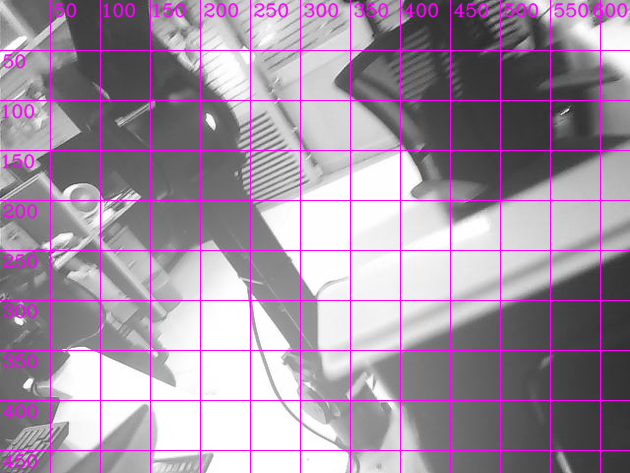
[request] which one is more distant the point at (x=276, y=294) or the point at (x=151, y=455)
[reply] It would be the point at (x=276, y=294).
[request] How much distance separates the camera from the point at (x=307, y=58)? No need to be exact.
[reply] Around 3141 millimeters.
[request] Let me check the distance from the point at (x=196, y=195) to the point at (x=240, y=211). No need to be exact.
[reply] Estimated: 38 millimeters.
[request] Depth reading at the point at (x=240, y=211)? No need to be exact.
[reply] It's roughly 356 millimeters from the lens.
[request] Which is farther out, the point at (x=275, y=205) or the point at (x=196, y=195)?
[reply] The point at (x=275, y=205) is deeper.
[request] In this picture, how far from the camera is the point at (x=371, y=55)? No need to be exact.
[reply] 1329 millimeters.
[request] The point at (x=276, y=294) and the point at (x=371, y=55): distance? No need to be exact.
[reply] Estimated: 1133 millimeters.
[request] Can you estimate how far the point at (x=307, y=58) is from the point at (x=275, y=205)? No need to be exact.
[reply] About 1206 millimeters.
